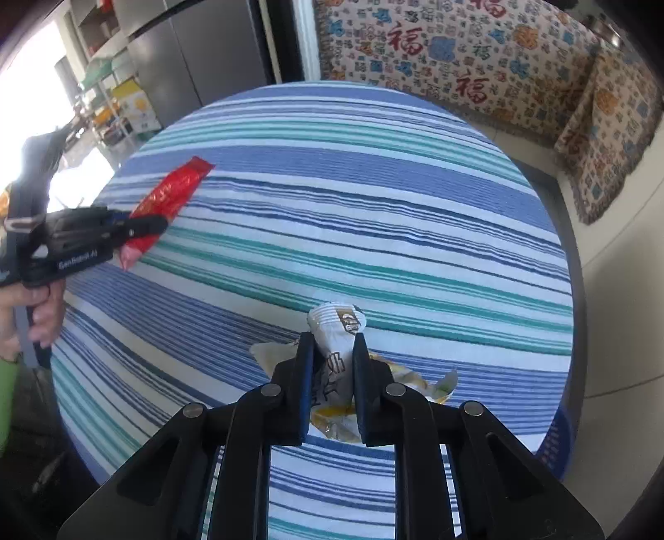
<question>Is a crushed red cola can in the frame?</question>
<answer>No.</answer>
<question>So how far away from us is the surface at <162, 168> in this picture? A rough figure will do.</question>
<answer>27 cm.</answer>
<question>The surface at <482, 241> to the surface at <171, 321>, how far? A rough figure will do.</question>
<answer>26 cm.</answer>
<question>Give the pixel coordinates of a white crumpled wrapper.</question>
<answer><338, 321></answer>
